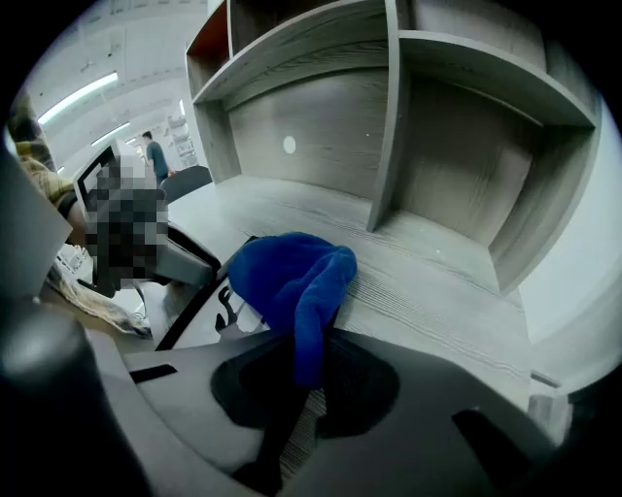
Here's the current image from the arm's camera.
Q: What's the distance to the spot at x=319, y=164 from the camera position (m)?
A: around 0.356m
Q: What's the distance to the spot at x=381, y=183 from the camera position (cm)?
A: around 17.6cm
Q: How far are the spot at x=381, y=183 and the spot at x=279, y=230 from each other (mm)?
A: around 176mm
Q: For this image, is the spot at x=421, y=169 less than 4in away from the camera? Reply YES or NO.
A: NO
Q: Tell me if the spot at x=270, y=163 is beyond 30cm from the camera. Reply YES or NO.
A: YES
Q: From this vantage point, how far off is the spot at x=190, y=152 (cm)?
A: around 255.6cm
